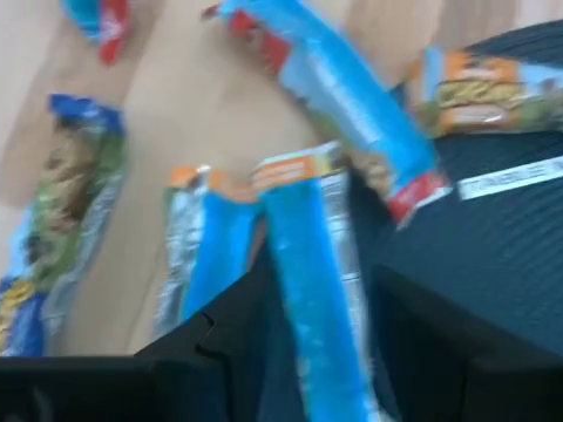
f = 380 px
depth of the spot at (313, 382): 14.6 cm
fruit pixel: not visible
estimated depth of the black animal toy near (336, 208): not visible
